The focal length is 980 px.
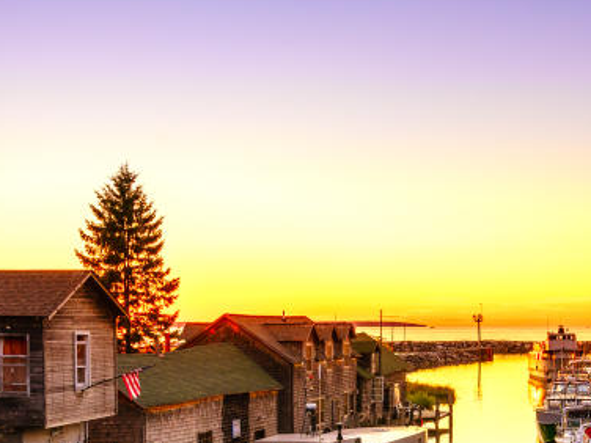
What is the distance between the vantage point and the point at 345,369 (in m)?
69.4

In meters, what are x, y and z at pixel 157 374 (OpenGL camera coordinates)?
(-6.31, -7.15, -46.14)

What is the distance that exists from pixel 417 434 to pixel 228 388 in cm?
1046

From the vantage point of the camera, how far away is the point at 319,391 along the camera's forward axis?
62.6 meters

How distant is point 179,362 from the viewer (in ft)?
163

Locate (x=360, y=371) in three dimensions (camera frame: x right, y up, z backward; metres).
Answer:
(5.10, -11.72, -75.80)

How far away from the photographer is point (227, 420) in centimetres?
5015

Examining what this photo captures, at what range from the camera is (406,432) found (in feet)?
169

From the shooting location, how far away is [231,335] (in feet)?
197

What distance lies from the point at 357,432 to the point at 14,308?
74.5ft

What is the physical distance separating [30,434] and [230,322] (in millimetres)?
25062

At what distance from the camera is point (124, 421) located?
41826 mm

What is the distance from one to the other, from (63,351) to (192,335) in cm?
3442

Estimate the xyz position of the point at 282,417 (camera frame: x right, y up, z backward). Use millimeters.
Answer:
(-761, -11608, -57908)

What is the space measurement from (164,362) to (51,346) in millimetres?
13669

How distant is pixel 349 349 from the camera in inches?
2792

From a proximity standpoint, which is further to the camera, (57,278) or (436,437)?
(436,437)

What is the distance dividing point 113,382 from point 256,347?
65.4 feet

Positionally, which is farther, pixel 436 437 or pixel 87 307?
pixel 436 437

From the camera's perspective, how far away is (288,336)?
59218mm
